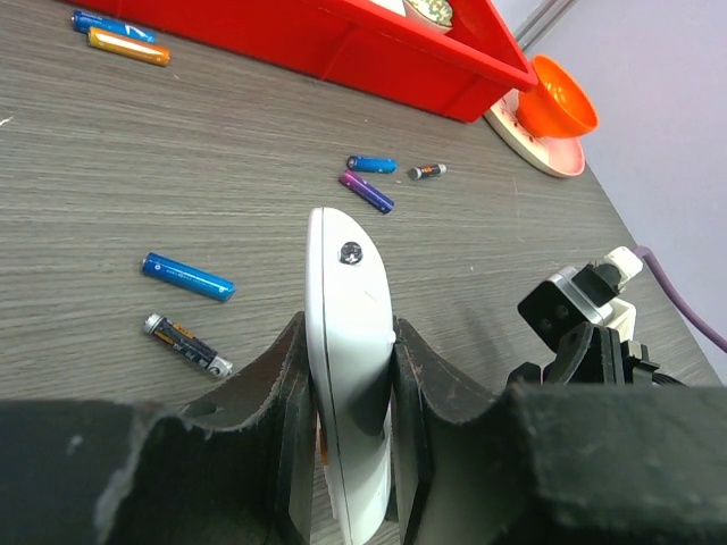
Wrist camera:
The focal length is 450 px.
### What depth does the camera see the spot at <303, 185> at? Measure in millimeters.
It's roughly 296 mm from the lens.

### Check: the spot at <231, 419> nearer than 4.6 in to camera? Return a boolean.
true

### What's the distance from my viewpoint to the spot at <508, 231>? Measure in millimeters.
Somewhere near 419 mm.

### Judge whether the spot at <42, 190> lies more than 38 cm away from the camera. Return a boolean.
false

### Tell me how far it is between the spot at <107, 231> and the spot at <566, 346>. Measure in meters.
It comes to 0.227 m.

